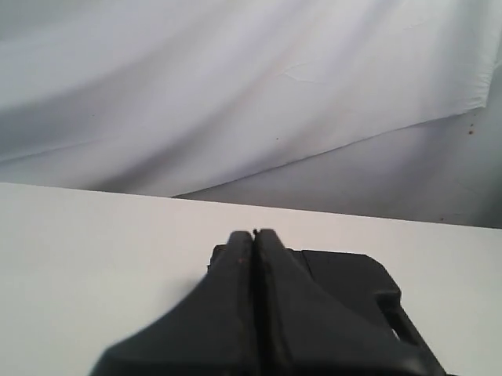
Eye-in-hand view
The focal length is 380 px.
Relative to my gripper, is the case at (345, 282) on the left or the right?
My answer: right.

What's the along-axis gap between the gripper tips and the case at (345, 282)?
Around 27 centimetres forward.

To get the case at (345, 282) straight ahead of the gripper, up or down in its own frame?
The gripper should go down.

